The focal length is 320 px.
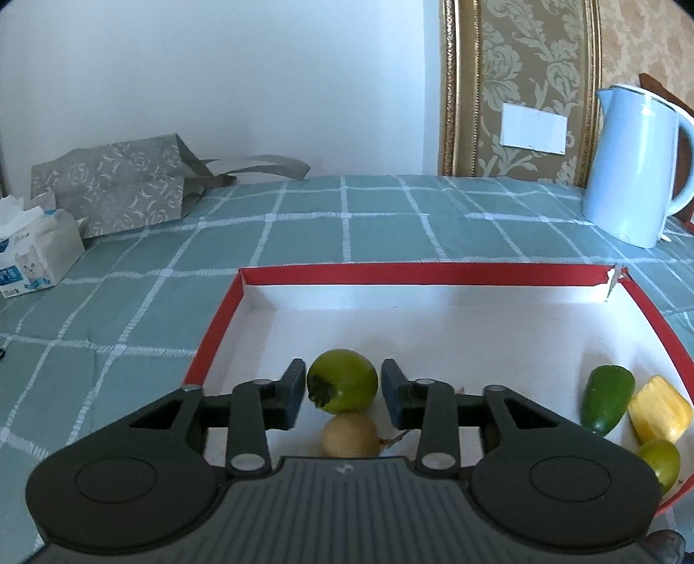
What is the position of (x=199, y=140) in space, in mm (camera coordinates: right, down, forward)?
(-316, -325, 606)

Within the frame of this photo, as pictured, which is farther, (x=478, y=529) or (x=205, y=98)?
(x=205, y=98)

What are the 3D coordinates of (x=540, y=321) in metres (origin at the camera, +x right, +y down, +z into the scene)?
(0.147, 0.024, 0.211)

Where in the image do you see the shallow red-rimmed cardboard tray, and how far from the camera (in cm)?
(391, 274), 22.4 cm

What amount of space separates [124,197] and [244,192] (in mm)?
185

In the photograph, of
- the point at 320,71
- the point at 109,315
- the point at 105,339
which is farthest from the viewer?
the point at 320,71

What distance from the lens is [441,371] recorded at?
0.18 metres

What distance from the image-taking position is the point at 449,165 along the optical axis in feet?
1.87

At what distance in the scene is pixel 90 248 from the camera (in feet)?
1.16

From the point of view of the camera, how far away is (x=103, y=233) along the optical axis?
357 mm

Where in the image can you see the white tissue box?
(37, 254)

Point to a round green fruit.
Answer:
[660, 463]

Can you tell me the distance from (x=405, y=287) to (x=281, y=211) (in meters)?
0.23

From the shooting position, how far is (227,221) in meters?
0.38

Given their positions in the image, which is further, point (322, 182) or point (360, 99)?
point (360, 99)

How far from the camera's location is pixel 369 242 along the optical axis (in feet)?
1.07

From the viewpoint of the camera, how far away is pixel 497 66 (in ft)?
1.52

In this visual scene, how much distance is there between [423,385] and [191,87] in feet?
2.37

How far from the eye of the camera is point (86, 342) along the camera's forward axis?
20.8 cm

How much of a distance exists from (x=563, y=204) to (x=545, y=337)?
0.36 metres

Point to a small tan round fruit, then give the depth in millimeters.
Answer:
[349, 438], 129 millimeters
